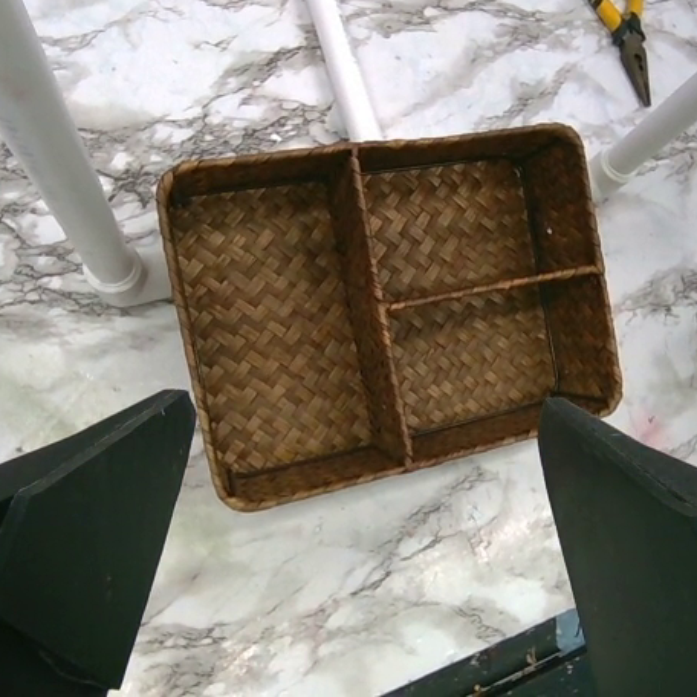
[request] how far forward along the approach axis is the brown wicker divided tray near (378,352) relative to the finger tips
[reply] 14.4 centimeters in the pointing direction.
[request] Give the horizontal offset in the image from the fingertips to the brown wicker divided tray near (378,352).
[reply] Roughly 0.3 centimeters right.
